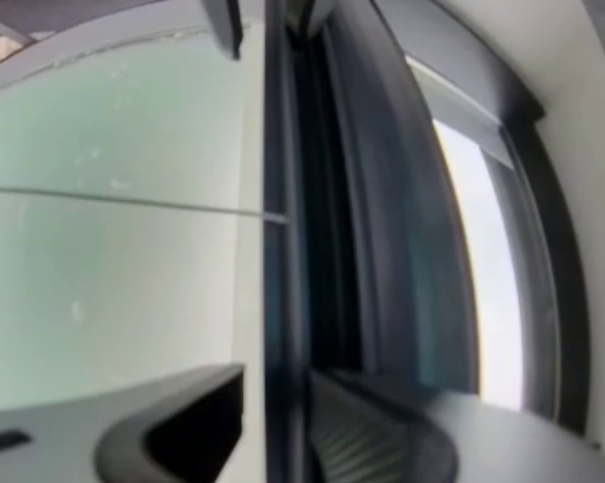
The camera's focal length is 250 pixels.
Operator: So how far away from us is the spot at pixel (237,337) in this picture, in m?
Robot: Looks like 0.195 meters.
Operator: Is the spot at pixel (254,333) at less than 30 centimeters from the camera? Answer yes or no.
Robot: Yes.
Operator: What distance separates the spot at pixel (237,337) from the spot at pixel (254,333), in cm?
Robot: Close to 1.4 centimeters.
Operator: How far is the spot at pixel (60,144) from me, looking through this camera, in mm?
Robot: The camera is 229 millimeters from the spot at pixel (60,144).
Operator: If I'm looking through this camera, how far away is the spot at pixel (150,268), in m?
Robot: Maybe 0.202 meters.
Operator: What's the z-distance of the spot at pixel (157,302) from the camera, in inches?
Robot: Depth: 7.7 inches.
